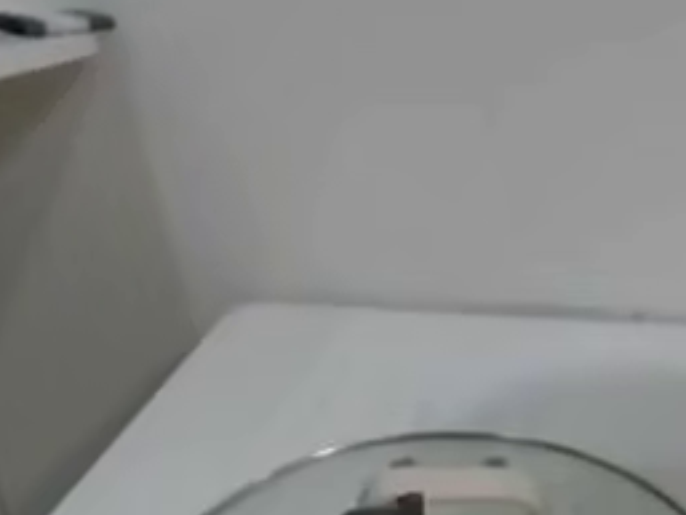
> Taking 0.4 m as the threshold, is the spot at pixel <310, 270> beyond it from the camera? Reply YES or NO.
YES.
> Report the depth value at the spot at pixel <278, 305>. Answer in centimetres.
About 74.4 cm.
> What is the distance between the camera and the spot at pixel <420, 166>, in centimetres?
About 70.0 cm.
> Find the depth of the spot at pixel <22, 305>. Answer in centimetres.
About 82.7 cm.
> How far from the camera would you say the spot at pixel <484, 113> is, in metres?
About 0.673 m.
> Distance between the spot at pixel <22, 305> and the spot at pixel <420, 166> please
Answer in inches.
About 14.5 in.
